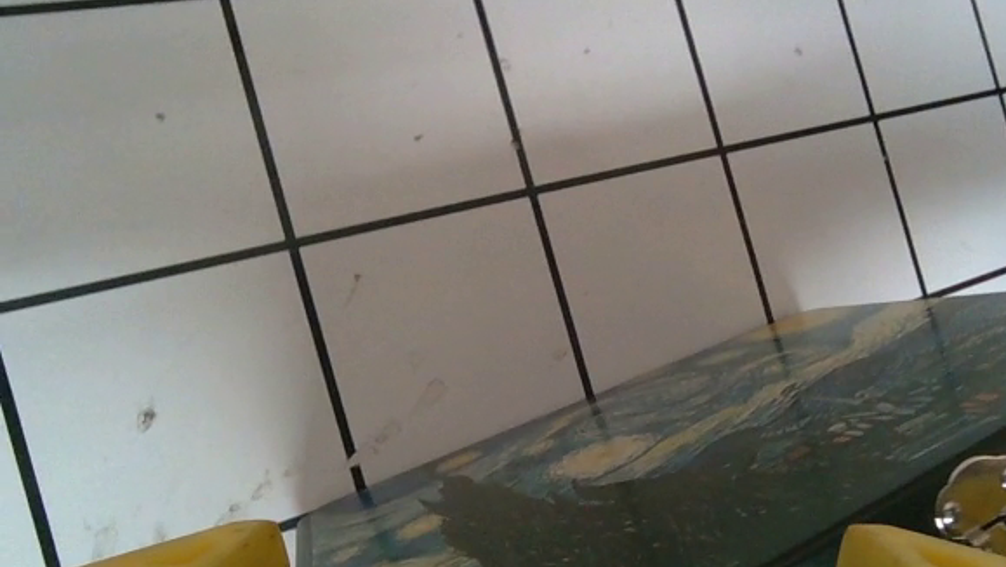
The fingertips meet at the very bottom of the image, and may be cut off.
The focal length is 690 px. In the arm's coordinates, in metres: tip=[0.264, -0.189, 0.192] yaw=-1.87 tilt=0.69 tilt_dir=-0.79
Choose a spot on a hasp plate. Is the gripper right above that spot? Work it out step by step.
Hasp plate: pixel (982, 498)
Where the gripper would land: (385, 456)
Gap right in the picture ~ 0.084 m
Gap up in the picture ~ 0.004 m
Picture right, in the arm's axes = (cos(yaw), sin(yaw)) = (cos(-1.87), sin(-1.87)) = (-0.295, -0.956)
Picture up, in the arm's axes = (-sin(yaw), cos(yaw)) = (0.956, -0.295)
Move = gap right * picture right + gap up * picture up = 0.084 * (-0.295, -0.956) + 0.004 * (0.956, -0.295) = (-0.021, -0.081) m
Goal = tip + move = (0.264, -0.189) + (-0.021, -0.081) = (0.243, -0.270) m
Length of the move = sqrt((-0.021)**2 + (-0.081)**2) = 0.084 m
Lined up (within 0.02 m)? 0.084 >= 0.02, so no
